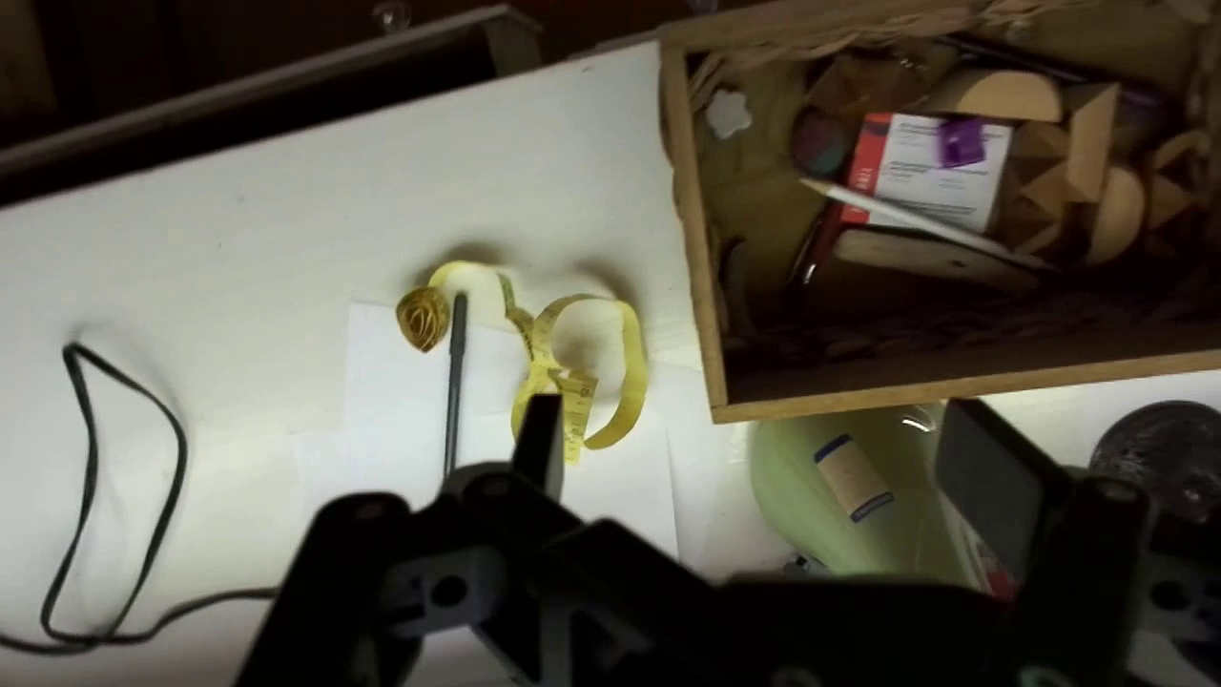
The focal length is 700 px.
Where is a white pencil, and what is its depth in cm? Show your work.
Pixel: (935, 227)
Edge pixels: (801, 179), (1049, 268)
Size in the image = √((1049 - 801)² + (268 - 179)²) = 263 px
Actual size ≈ 15.9 cm
Depth = focal length · actual size / size in the image = 700 · 15.9 / 263 = 42.3 cm
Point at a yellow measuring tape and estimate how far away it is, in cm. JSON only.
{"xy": [422, 311], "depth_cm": 45.9}
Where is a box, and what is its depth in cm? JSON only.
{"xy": [1129, 330], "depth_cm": 36.9}
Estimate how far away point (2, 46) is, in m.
1.04
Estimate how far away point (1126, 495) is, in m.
0.11
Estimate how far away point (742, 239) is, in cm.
44.1
